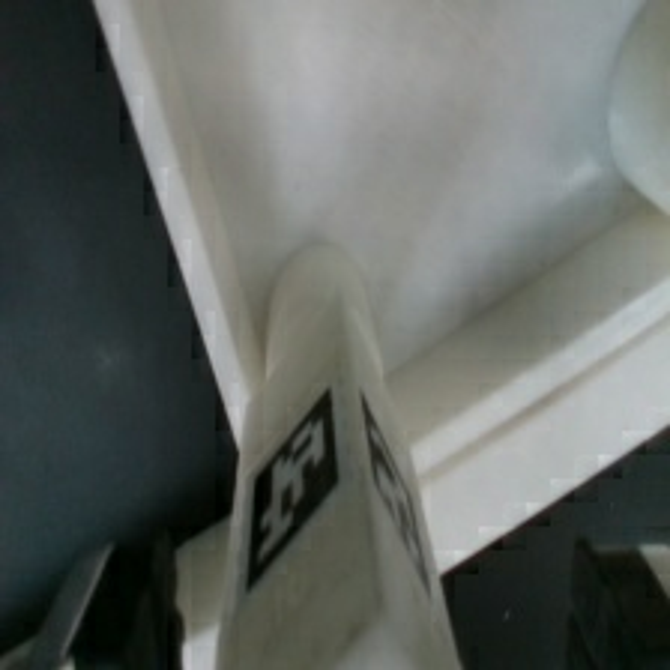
- lens-to-point at x=28, y=192 distance: 137 millimetres
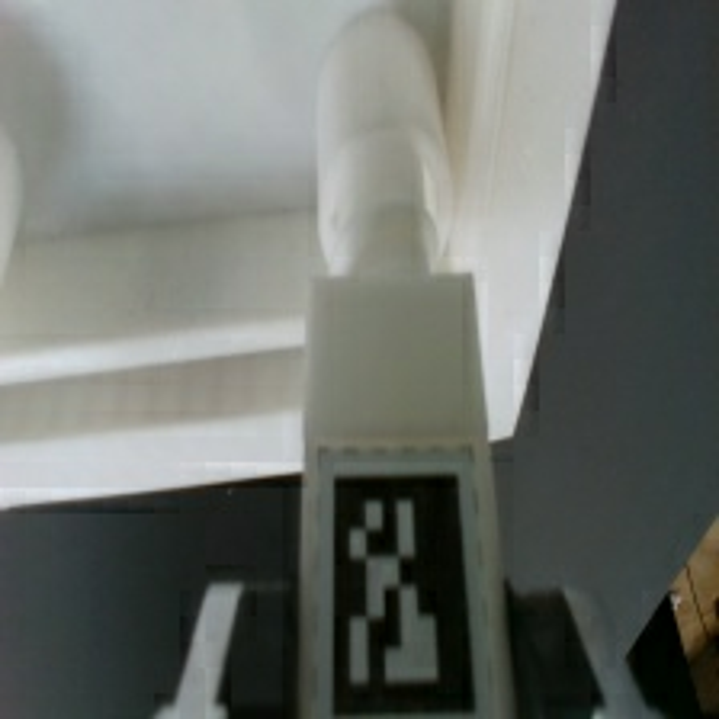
- lens-to-point at x=296, y=511 distance: 241 millimetres
